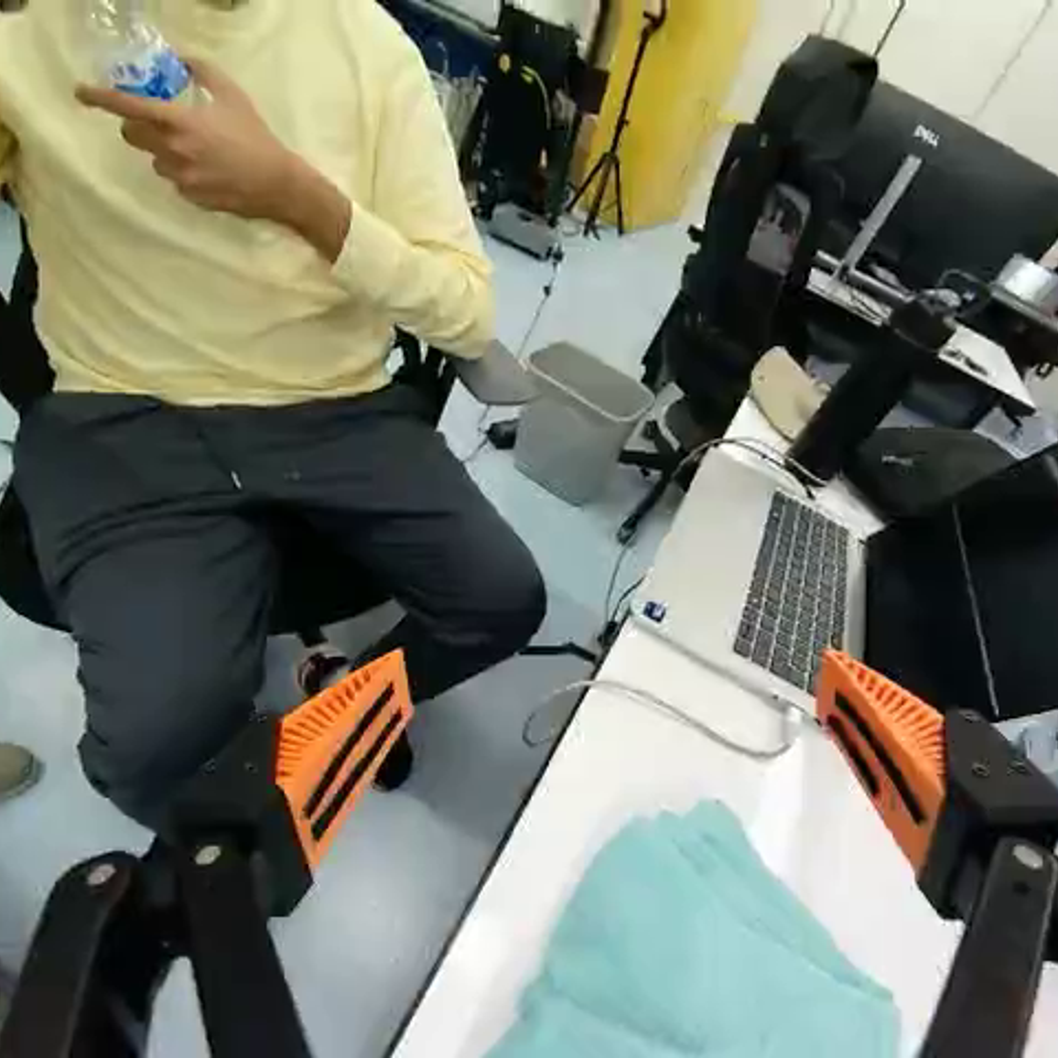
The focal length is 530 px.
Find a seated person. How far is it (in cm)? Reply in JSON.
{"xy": [243, 243], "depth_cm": 50.5}
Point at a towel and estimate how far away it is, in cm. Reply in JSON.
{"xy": [695, 948], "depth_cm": 28.6}
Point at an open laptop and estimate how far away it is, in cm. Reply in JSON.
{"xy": [803, 585], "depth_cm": 54.2}
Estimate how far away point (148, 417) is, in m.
0.572
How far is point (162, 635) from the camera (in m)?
0.491
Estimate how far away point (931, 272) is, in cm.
147.7
